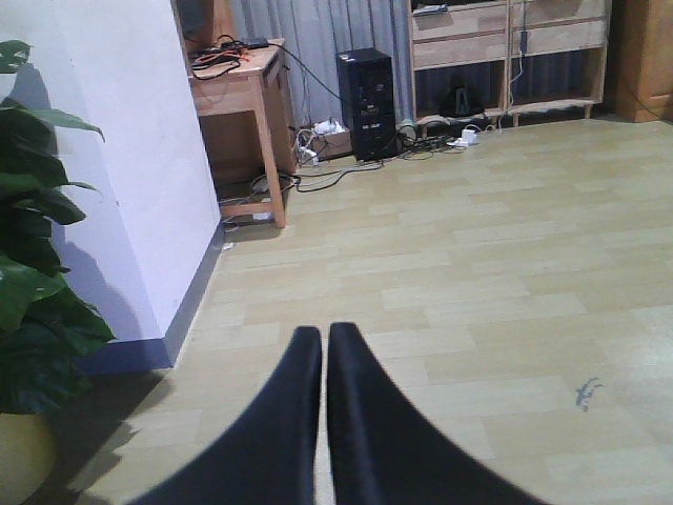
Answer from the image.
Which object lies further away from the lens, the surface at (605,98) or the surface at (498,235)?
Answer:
surface at (605,98)
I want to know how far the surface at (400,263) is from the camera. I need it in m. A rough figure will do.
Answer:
2.0
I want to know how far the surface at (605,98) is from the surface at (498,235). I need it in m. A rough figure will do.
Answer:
2.0
